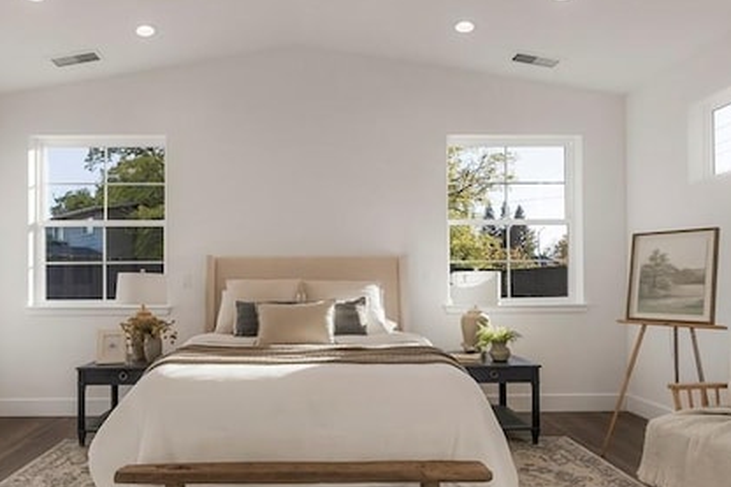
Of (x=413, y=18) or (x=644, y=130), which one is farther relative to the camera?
(x=644, y=130)

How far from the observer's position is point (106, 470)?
213cm

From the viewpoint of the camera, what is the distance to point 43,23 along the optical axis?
3548 mm

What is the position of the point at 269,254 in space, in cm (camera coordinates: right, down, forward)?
(-80, 9, 459)

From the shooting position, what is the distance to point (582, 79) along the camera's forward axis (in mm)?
4850

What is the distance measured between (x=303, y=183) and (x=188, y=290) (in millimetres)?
1299

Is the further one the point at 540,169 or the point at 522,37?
the point at 540,169

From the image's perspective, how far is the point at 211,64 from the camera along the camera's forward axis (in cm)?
471

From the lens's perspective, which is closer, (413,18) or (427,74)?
(413,18)

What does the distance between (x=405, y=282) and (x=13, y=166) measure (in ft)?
11.1

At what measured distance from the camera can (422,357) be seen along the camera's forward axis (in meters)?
2.75

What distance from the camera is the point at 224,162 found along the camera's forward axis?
4.64m

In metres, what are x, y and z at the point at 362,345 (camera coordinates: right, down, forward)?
(-0.02, 0.61, 3.36)

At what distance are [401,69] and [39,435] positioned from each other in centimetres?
403

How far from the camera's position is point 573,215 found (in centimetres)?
514

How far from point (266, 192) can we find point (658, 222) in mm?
3070

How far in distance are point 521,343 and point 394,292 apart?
119 cm

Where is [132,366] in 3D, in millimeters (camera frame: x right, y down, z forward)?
(-1637, 863, 3774)

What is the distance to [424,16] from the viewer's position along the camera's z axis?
404 cm

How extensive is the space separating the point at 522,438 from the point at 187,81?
3.81 m

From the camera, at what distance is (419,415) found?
7.39ft
